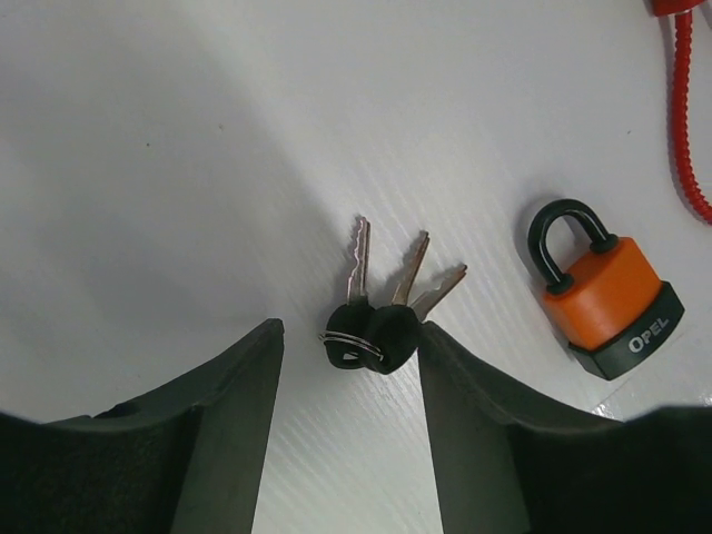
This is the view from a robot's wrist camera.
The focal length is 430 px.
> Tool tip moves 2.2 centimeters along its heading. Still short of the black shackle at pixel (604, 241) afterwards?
yes
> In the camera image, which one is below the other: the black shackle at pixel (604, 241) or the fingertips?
the fingertips
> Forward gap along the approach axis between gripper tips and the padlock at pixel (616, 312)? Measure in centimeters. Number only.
1.3
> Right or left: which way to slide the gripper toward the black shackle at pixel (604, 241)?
right
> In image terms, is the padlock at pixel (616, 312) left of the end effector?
no
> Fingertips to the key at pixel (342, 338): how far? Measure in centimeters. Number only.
0.6
